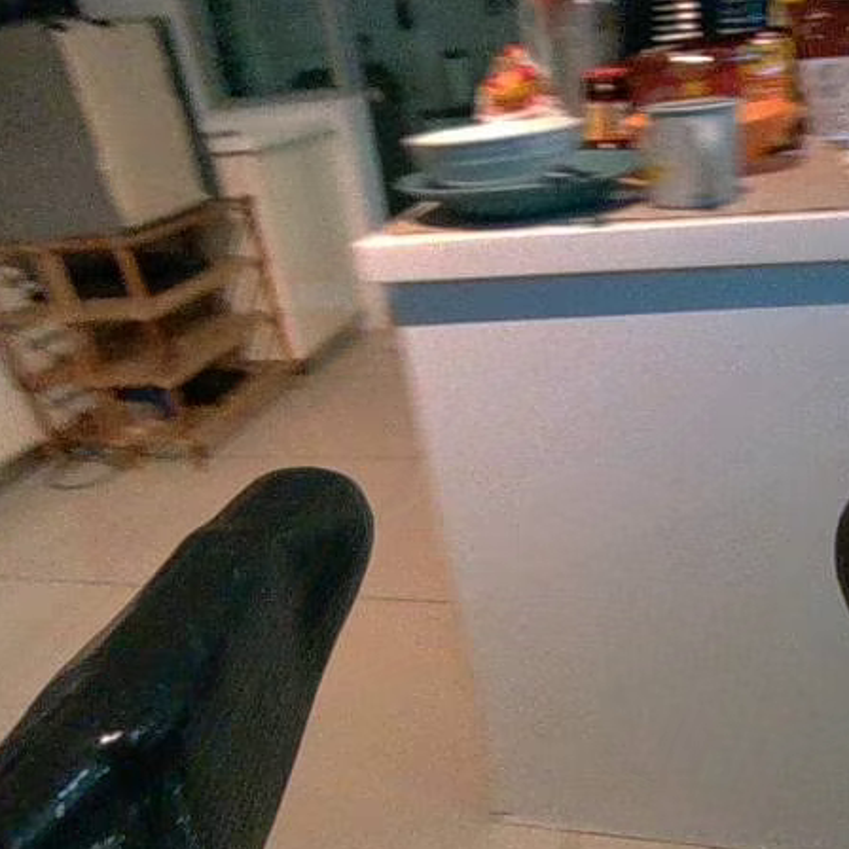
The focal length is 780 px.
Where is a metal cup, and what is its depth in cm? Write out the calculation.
Location: (690, 152)
Edge pixels: (645, 158), (738, 151)
Apparent size = √((738 − 645)² + (158 − 151)²) = 93 px
True size ≈ 7.4 cm
Distance = focal length × true size / apparent size = 780 × 7.4 / 93 = 62.1 cm
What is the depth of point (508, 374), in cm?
69.5
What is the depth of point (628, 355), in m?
0.66
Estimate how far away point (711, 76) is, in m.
0.86
